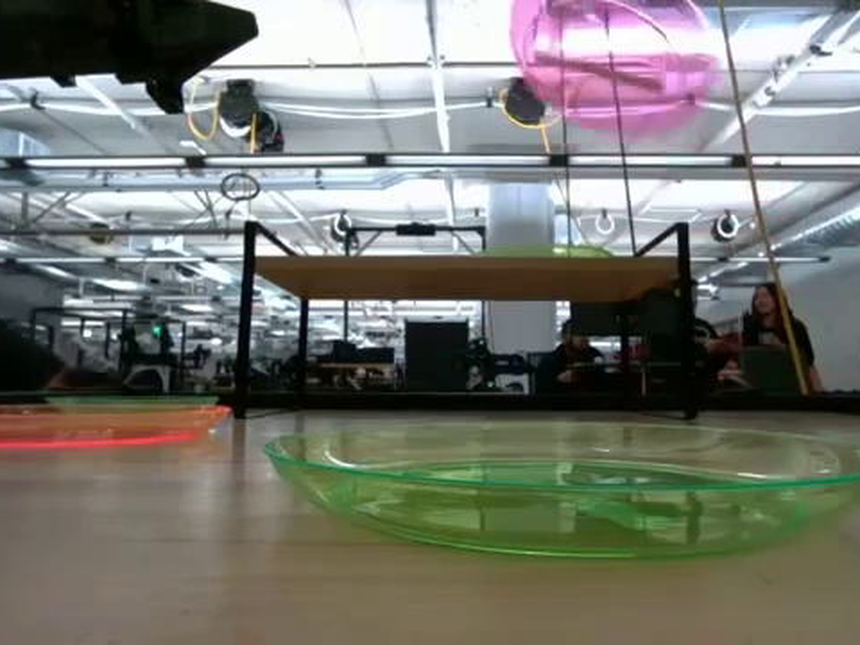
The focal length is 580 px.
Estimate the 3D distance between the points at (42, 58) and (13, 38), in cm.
1.8
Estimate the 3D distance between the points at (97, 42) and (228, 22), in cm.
8.6
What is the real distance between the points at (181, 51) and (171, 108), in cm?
7.1
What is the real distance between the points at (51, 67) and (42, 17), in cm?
3.3
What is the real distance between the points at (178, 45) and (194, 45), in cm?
2.8
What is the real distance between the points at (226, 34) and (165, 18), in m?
0.043
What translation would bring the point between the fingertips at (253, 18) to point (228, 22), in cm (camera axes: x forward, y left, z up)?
-1.6, 1.2, -1.1
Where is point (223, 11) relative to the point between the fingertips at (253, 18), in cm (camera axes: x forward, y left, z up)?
-1.7, 1.5, -0.4
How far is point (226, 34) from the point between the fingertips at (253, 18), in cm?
2.4
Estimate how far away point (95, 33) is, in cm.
39.2
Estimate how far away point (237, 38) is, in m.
0.437
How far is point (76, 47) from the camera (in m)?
0.396
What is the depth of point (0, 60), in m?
0.392
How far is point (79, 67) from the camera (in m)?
0.410
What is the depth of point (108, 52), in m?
0.397
